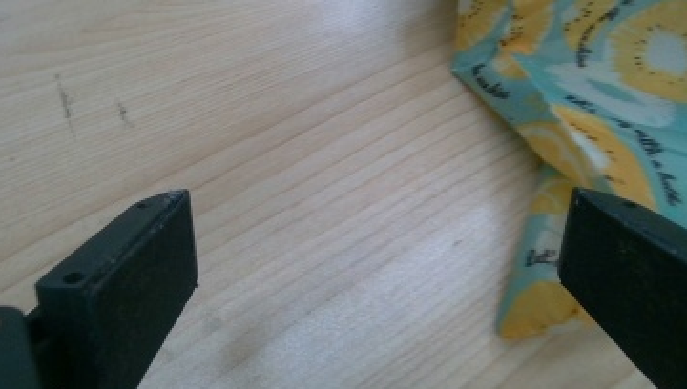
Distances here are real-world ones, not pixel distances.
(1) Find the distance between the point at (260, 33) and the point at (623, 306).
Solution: Just about 18.4 centimetres.
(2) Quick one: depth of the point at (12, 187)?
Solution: 15.5 centimetres from the camera.
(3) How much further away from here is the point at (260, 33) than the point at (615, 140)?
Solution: That's about 5.3 centimetres.
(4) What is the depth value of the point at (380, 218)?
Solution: Approximately 15.2 centimetres.
